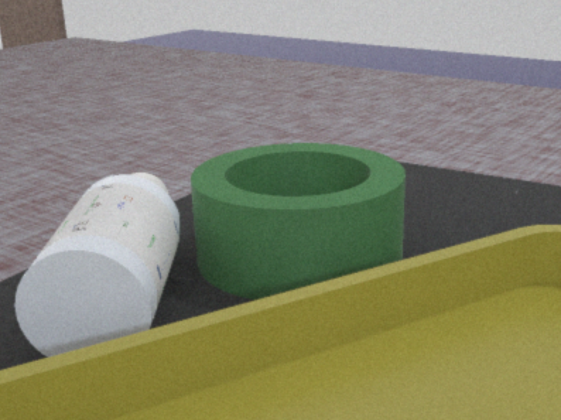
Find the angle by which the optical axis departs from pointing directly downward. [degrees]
69
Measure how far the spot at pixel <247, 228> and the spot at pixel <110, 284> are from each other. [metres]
0.079
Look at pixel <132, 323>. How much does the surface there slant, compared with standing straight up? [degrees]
0
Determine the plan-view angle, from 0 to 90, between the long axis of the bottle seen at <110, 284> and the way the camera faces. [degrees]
1
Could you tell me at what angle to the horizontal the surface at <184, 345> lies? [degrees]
90
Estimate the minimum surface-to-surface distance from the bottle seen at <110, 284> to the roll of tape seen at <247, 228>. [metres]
0.007
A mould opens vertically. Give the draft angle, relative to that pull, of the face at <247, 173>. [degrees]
0
